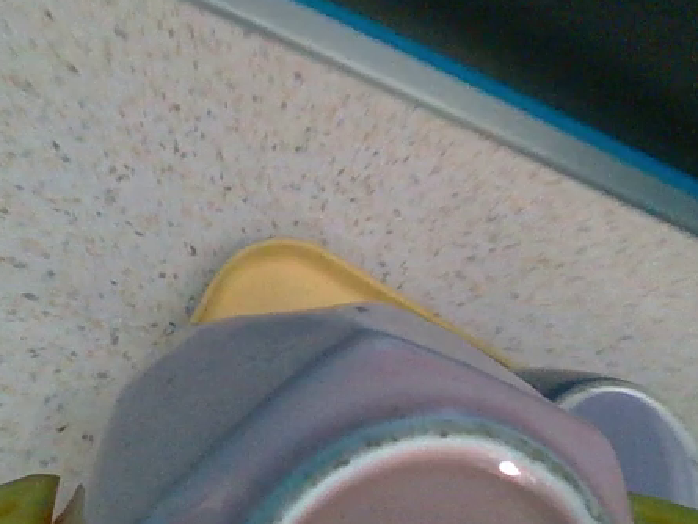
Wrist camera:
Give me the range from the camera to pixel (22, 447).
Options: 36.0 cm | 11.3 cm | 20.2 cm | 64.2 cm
20.2 cm
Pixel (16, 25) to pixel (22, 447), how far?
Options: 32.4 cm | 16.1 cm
16.1 cm
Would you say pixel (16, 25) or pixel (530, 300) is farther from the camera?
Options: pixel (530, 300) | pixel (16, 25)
pixel (530, 300)
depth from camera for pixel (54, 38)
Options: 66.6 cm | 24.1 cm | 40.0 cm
24.1 cm
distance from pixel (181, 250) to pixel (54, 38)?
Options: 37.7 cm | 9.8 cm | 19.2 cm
9.8 cm
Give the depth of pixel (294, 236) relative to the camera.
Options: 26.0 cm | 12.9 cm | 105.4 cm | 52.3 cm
26.0 cm
